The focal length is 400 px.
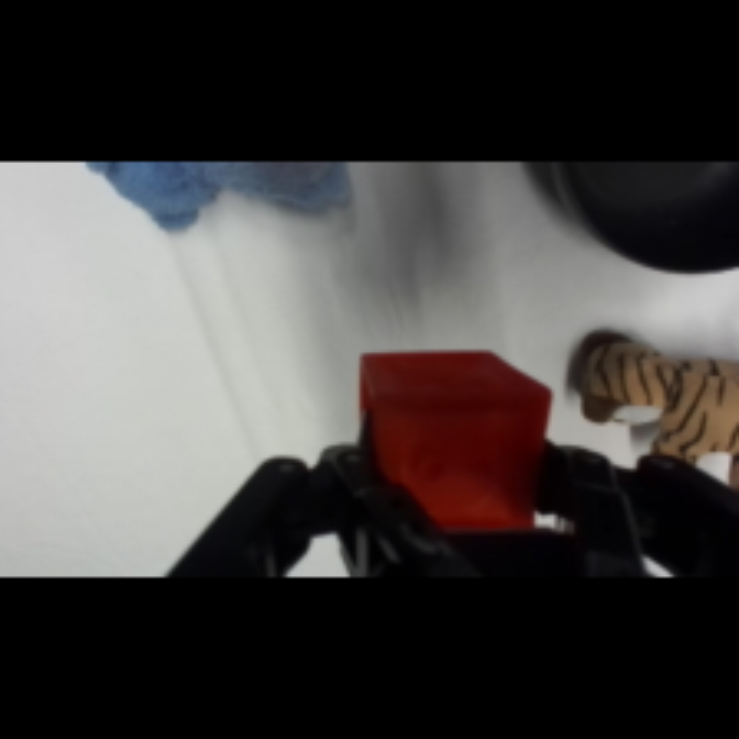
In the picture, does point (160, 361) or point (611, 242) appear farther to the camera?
point (160, 361)

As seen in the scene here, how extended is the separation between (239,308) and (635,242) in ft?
0.899

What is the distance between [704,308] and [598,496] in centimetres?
28.2

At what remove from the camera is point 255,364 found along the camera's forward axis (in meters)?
0.317

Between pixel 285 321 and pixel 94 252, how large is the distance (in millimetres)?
148

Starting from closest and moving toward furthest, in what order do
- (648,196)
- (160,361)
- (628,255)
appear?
(628,255) → (648,196) → (160,361)

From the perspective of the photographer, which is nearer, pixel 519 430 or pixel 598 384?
pixel 519 430

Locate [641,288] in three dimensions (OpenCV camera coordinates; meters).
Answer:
(0.197, -0.058, 0.288)

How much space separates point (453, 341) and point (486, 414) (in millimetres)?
187

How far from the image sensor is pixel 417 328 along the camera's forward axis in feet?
0.994

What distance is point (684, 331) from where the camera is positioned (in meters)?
0.296

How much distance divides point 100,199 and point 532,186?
0.302 meters

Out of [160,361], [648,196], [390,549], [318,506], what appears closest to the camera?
[390,549]

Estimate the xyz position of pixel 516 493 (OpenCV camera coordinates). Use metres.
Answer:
(0.048, 0.040, 0.130)

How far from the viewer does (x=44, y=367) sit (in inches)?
12.78

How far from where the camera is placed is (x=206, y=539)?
0.287 feet

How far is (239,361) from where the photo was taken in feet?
1.038

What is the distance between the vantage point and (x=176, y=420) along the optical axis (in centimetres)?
33.4

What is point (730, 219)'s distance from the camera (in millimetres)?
252

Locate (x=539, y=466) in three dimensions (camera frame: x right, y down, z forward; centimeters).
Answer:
(5.4, 3.1, 12.8)

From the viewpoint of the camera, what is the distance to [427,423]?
124mm

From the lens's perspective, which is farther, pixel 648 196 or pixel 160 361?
pixel 160 361

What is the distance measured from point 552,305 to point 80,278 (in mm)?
354
